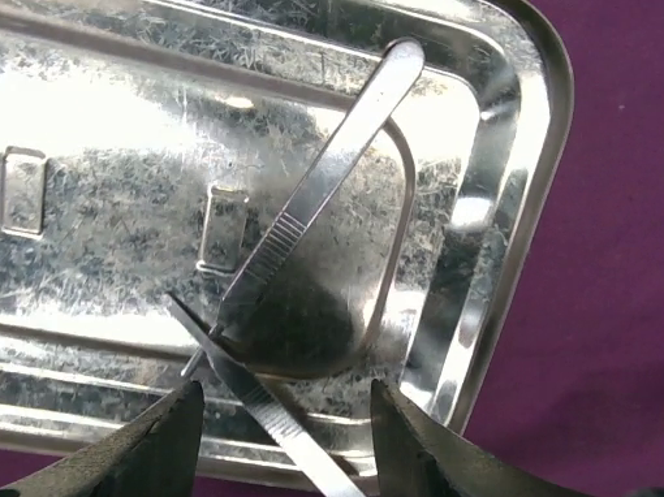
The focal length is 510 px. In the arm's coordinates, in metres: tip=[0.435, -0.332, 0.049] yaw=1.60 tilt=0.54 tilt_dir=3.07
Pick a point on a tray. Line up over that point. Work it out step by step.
Tray: pixel (100, 146)
Where the gripper would land: (286, 352)
Error right in the picture ≈ -0.054 m
Error up in the picture ≈ 0.068 m
Picture right, in the arm's axes = (cos(yaw), sin(yaw)) = (cos(1.60), sin(1.60)) = (-0.029, 1.000)
Picture up, in the arm's axes = (-sin(yaw), cos(yaw)) = (-1.000, -0.029)
Move = error right × picture right + error up × picture up = -0.054 × (-0.029, 1.000) + 0.068 × (-1.000, -0.029) = (-0.066, -0.056) m
Goal = tip + move = (0.435, -0.332) + (-0.066, -0.056) = (0.369, -0.388) m
Distance to move = √((-0.066)² + (-0.056)²) = 0.087 m
Lined up before moving (within 0.02 m)? 0.087 ≥ 0.02, so no
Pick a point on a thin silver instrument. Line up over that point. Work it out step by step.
Thin silver instrument: pixel (399, 70)
Where the gripper would land: (286, 352)
Error right in the picture ≈ 0.034 m
Error up in the picture ≈ 0.089 m
Picture right, in the arm's axes = (cos(yaw), sin(yaw)) = (cos(1.60), sin(1.60)) = (-0.029, 1.000)
Picture up, in the arm's axes = (-sin(yaw), cos(yaw)) = (-1.000, -0.029)
Move = error right × picture right + error up × picture up = 0.034 × (-0.029, 1.000) + 0.089 × (-1.000, -0.029) = (-0.090, 0.031) m
Goal = tip + move = (0.435, -0.332) + (-0.090, 0.031) = (0.345, -0.301) m
Distance to move = √((-0.090)² + 0.031²) = 0.095 m
Lined up before moving (within 0.02 m)? 0.095 ≥ 0.02, so no
